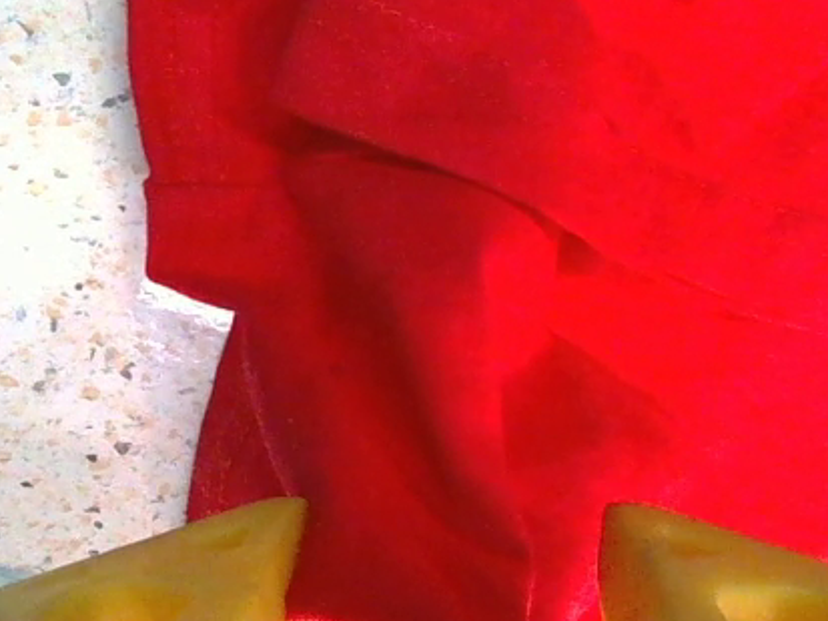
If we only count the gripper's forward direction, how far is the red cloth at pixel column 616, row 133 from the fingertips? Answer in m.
Around 0.072 m
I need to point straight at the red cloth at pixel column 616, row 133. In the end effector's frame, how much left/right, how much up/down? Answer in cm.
2.9 cm to the right, then 2.8 cm up
